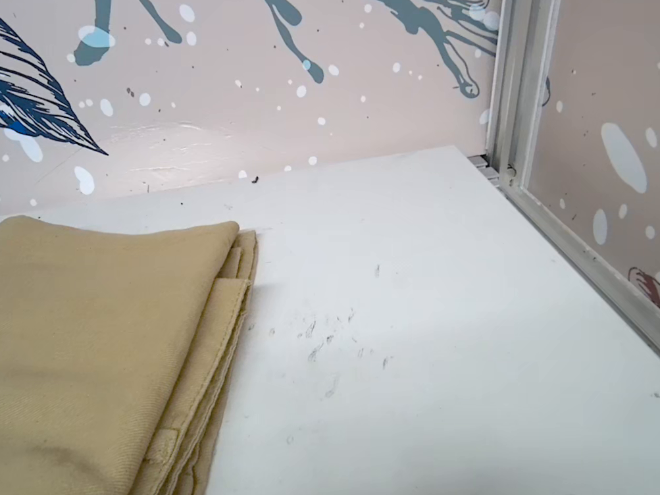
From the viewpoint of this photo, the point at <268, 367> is 26.4 centimetres away.
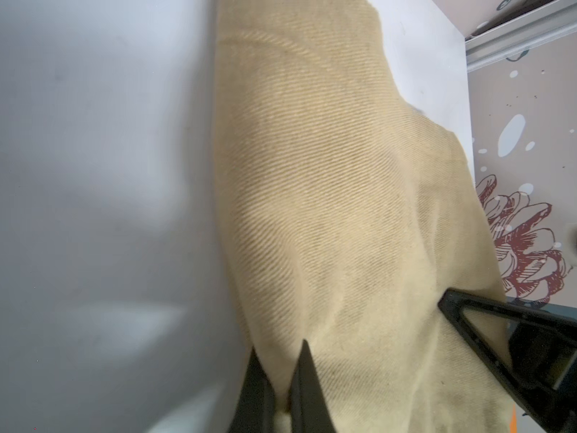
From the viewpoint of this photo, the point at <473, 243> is 19.9 centimetres away.
